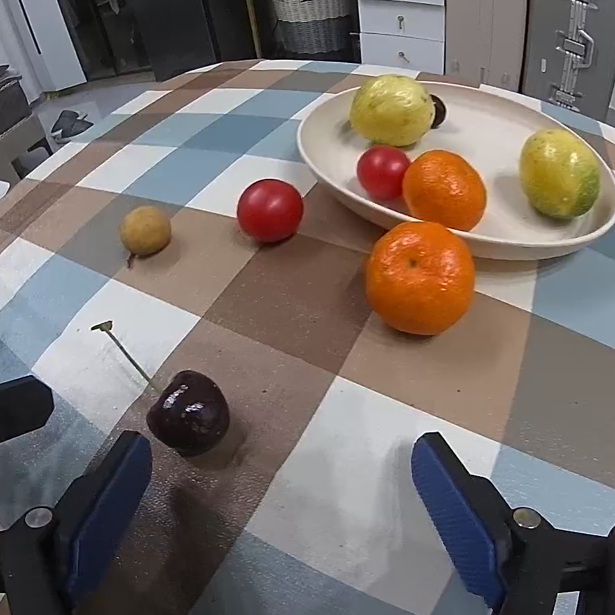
When the wrist drifts left in the image from above the red tomato near (269, 210), is it going toward or away from the tan longan? Return JSON. Answer: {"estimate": "toward"}
If a sideways scanning beam hits the orange near (444, 189) after the tan longan, is it travelling toward the left or right? Return JSON. Answer: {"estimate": "right"}
Should the camera pan right to bring the orange near (444, 189) to the centre of the shot? Return JSON. Answer: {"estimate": "yes"}
Which side of the small tomato near (383, 172), right or left in the camera view, faces away from the red tomato near (269, 210)? Return JSON. Answer: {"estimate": "right"}
